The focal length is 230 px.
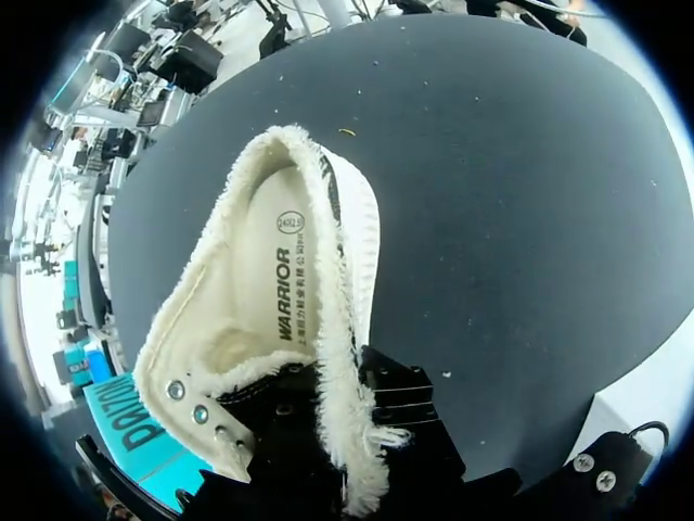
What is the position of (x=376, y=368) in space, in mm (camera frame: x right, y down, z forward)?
(10, 43, 92)

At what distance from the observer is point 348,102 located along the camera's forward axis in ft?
0.45

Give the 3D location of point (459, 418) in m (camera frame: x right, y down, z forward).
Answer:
(0.076, 0.108, 0.126)

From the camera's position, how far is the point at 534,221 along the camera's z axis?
0.11 meters

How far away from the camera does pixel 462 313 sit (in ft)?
0.41

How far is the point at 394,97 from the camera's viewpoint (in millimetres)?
127

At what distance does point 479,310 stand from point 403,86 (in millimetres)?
162

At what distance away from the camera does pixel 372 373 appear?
0.09 metres

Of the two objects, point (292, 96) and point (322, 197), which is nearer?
point (322, 197)

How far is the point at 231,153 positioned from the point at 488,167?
20.3cm

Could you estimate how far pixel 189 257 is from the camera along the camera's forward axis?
18.5 cm

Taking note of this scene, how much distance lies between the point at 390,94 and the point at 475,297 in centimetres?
14.8

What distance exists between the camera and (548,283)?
0.11 metres

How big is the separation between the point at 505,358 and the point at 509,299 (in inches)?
1.58

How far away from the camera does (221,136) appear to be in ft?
0.56

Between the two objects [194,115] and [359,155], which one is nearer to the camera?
[359,155]

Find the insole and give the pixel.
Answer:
(283, 286)

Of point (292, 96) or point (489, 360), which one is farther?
point (292, 96)

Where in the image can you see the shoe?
(324, 217)
